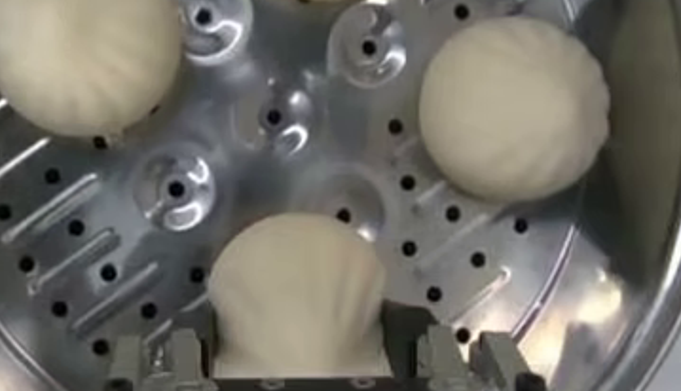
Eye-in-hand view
**Distance between the surface at (175, 173) and the surface at (556, 27) please
(Unit: inches)**
6.7 in

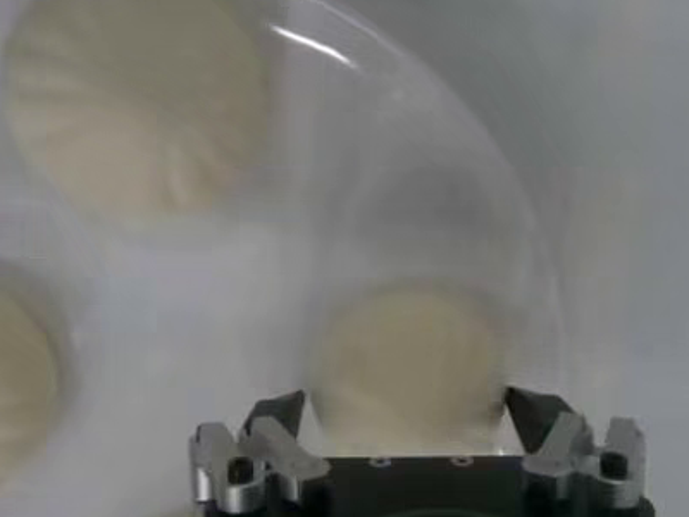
**Distance between the surface at (180, 185) and the surface at (312, 174) please
(Unit: inches)**
2.0 in

